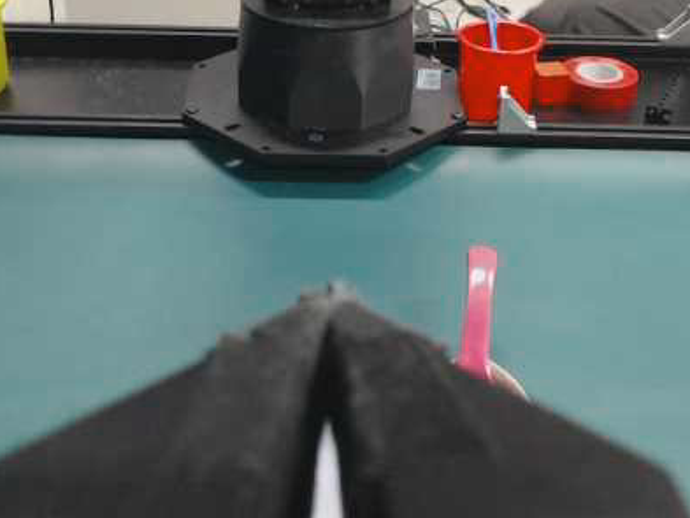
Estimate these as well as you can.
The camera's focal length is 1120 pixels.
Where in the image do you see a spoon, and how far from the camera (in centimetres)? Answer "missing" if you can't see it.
x=478, y=304, 52.5cm

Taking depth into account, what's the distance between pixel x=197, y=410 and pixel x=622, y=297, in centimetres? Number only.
61.7

